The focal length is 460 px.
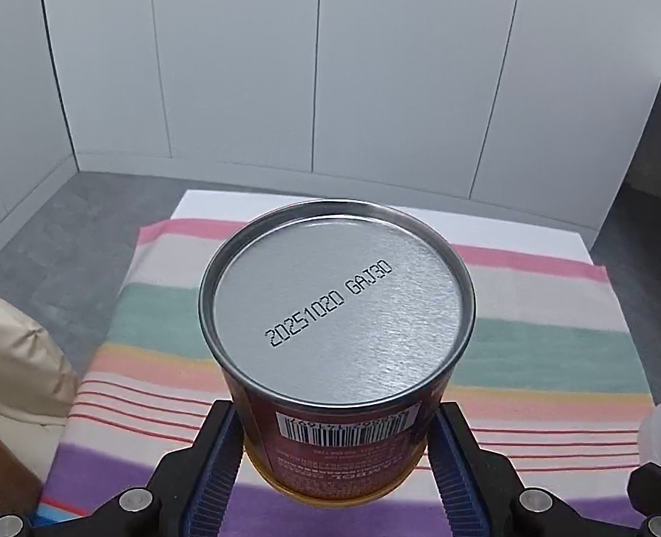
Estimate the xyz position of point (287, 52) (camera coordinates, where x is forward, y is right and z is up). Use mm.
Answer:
(1097, -113, 572)

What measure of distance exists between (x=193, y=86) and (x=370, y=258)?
1.299 m

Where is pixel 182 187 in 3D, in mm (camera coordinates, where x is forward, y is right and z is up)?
(1401, -478, 265)

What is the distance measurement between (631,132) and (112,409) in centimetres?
131.1

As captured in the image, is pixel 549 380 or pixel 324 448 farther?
pixel 549 380

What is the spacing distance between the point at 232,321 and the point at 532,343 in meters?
0.411

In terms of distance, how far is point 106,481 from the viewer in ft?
0.965

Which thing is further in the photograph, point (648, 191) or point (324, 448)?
point (648, 191)

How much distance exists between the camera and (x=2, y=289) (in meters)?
1.043

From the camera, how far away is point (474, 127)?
1.137 meters

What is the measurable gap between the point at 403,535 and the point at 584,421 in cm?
20.5

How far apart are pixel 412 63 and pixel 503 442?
0.980m

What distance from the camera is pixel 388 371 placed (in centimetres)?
8.0

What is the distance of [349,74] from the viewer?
1111 millimetres

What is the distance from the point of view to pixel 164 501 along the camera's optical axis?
7.4cm

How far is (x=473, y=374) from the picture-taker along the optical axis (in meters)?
0.395

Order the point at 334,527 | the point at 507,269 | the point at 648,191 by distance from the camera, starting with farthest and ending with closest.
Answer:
the point at 648,191 > the point at 507,269 > the point at 334,527

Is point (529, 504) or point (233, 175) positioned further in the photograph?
point (233, 175)

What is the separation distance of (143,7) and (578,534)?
1389 millimetres

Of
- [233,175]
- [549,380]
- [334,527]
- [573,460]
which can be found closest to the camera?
[334,527]

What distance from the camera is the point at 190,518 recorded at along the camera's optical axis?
0.232 ft

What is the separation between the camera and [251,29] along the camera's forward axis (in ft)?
3.504

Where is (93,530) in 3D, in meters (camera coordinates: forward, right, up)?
(0.062, -0.042, -0.045)
